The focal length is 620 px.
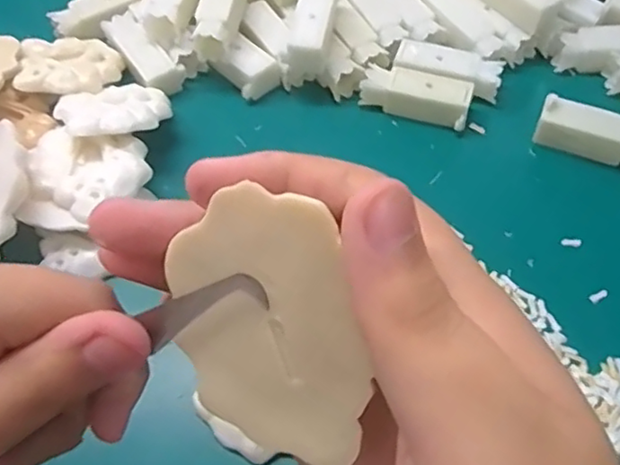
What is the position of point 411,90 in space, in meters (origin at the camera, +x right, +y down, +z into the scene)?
(0.057, -0.078, 0.343)

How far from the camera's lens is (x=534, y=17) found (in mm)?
355

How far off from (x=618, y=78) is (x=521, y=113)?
0.198 ft

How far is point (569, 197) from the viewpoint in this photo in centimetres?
32.0

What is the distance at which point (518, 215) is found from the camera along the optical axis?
315mm

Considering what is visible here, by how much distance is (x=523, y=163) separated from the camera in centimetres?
33.4

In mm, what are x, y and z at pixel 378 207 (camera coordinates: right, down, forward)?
(14, -5, 119)

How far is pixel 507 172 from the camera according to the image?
330 millimetres

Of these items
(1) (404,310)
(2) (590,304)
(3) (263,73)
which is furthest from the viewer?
(3) (263,73)

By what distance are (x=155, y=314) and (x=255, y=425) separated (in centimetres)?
3.7

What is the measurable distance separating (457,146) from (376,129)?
0.05 metres

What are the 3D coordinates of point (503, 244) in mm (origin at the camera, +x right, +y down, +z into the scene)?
(97, 6, 305)

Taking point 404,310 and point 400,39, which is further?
point 400,39

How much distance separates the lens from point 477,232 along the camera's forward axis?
30.8cm

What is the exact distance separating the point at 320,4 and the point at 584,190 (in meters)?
0.18

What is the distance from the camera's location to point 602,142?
0.32 m

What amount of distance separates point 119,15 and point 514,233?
0.27m

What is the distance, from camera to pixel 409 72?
35.0 centimetres

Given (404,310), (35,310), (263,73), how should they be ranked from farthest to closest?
(263,73) > (35,310) > (404,310)

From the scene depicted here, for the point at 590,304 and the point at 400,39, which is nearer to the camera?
the point at 590,304

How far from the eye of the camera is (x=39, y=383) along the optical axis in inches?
5.93

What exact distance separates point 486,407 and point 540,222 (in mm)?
223
